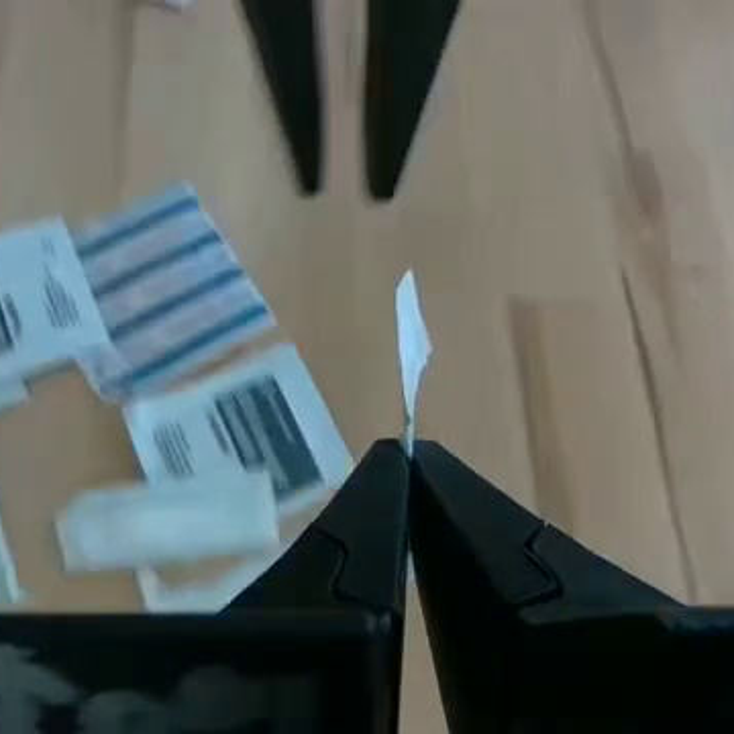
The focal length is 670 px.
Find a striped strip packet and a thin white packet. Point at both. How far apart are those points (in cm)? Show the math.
Striped strip packet: pixel (182, 304), depth: about 21.3 cm
Thin white packet: pixel (131, 527), depth: about 18.5 cm
Offset in the image plane: about 6.5 cm
Depth offset = 21.3 - 18.5 = 2.8 cm
Distance = sqrt(offset in the image plane^2 + depth offset^2) = sqrt(6.5^2 + 2.8^2) = 7.1 cm
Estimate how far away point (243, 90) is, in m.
0.25
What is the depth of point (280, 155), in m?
0.24
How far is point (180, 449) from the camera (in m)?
0.20
